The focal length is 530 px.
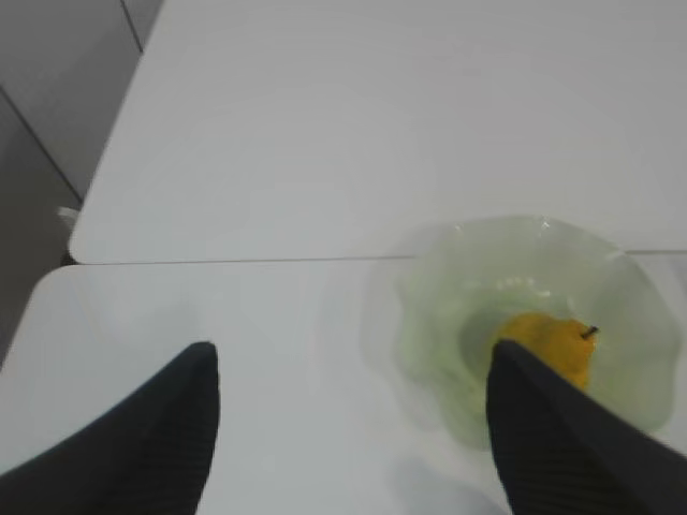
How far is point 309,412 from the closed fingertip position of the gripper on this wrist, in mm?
331

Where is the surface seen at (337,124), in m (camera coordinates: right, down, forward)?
(-0.008, -0.137, 0.629)

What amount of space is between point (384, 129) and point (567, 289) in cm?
27.7

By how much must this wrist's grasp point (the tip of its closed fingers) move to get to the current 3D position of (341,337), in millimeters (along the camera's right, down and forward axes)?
(-4, 55, 348)

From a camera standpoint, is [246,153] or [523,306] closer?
[523,306]

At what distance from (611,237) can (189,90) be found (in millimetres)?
518

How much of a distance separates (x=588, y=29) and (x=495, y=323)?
48.2 cm

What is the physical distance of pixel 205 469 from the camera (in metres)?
0.111

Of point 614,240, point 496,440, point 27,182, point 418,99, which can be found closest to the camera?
point 496,440

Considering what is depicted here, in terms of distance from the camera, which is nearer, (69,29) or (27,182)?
(69,29)

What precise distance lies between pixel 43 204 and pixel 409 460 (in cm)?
83.5

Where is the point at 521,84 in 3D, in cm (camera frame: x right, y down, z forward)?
(22.0, -19.4, 66.3)

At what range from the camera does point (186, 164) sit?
59.8cm

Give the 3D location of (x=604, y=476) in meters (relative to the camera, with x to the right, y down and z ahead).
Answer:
(0.034, 0.031, 0.071)

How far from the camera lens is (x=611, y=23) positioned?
72.8 centimetres

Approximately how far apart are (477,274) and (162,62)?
505mm

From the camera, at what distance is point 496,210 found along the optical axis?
21.56 inches

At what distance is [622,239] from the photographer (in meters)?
0.521

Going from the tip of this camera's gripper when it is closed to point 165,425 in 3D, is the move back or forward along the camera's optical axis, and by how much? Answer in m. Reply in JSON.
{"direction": "back", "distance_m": 0.031}

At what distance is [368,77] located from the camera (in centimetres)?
68.0

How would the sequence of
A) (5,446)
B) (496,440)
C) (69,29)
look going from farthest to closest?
1. (69,29)
2. (5,446)
3. (496,440)

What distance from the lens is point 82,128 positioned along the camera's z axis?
0.938 m

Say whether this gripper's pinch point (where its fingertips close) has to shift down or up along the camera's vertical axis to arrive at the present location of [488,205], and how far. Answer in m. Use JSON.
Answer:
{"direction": "up", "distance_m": 0.068}

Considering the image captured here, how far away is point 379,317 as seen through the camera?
1.568 feet

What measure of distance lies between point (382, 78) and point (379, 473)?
1.552 feet

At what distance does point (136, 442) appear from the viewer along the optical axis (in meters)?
0.079
